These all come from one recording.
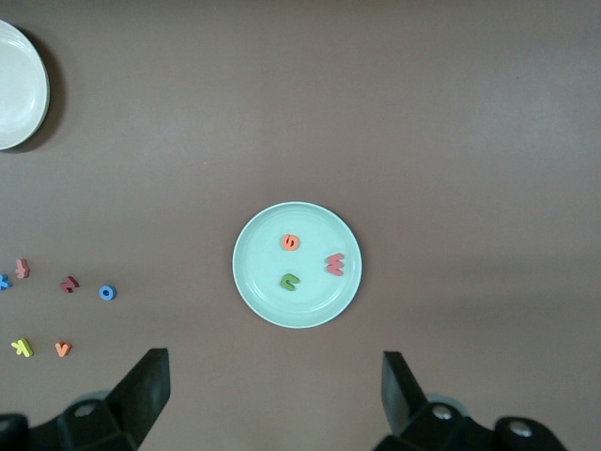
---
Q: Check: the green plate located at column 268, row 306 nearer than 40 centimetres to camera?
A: No
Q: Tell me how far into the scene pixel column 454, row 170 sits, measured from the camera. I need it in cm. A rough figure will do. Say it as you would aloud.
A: Fifty-four centimetres
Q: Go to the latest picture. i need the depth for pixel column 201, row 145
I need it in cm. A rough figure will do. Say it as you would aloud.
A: Fifty-seven centimetres
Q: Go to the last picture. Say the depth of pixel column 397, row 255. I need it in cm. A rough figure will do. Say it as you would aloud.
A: Fifty-seven centimetres
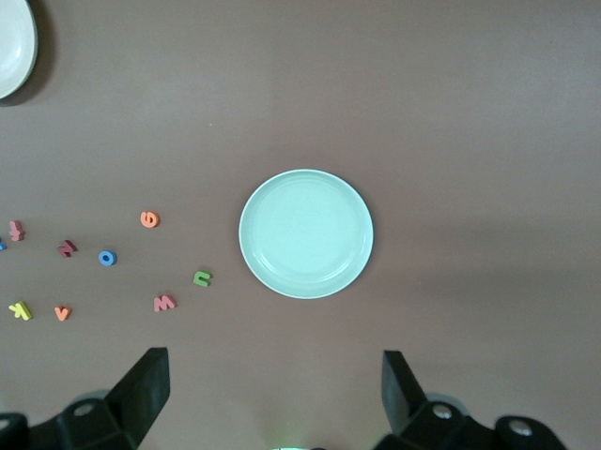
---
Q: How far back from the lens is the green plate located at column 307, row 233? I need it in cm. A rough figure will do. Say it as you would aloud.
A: Fifty-six centimetres
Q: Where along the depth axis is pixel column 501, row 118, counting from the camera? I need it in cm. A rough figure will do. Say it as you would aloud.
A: Fifty-one centimetres
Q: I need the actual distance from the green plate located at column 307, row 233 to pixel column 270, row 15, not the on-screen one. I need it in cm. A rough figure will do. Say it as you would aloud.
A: Thirty-one centimetres
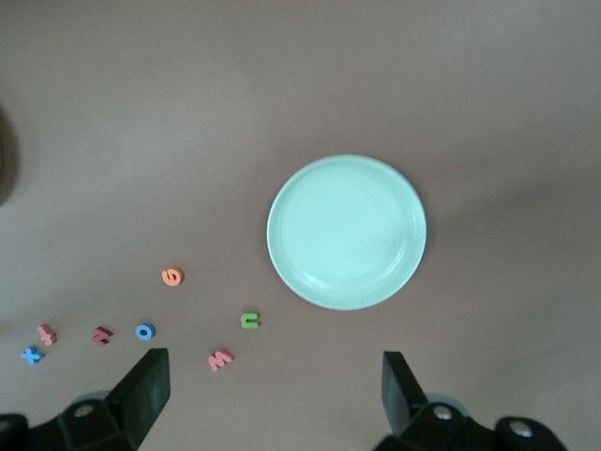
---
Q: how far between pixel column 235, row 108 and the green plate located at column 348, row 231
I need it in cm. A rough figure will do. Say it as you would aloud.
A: Twenty-one centimetres
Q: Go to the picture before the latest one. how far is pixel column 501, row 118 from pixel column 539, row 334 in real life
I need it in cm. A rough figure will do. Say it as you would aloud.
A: Thirty-four centimetres
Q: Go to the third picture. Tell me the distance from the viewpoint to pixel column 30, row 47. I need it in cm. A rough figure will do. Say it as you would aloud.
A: Forty-five centimetres
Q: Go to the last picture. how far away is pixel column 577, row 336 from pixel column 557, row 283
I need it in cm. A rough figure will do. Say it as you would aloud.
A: Nine centimetres
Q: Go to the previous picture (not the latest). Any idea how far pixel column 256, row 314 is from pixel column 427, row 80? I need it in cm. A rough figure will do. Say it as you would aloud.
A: Forty-four centimetres
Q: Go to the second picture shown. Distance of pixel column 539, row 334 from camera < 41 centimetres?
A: No
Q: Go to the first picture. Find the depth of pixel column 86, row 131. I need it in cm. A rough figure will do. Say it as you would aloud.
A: Fifty-nine centimetres
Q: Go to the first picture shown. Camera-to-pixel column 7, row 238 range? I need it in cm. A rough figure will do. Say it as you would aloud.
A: Sixty-two centimetres
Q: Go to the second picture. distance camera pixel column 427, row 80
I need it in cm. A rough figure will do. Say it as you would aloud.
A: Fifty centimetres
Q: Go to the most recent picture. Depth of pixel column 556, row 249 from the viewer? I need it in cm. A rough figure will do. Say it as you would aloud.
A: Forty-six centimetres
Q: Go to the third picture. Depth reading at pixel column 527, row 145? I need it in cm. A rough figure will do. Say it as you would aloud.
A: Forty-four centimetres
